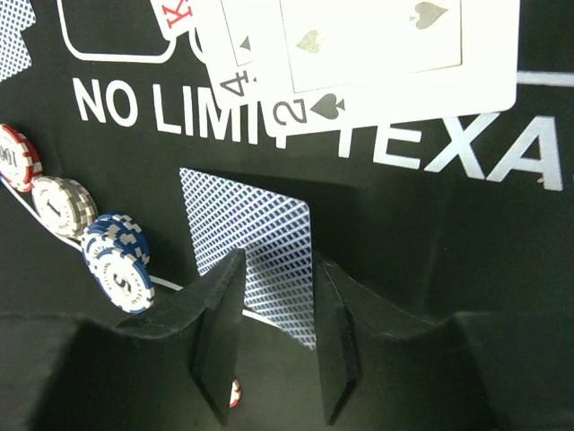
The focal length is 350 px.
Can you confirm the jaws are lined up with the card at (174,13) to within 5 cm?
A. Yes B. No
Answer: B
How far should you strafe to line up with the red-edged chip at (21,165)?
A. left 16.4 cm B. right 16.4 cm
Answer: A
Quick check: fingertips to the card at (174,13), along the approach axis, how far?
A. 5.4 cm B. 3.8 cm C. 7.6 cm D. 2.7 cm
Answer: C
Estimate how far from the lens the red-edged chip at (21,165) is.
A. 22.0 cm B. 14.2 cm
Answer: A
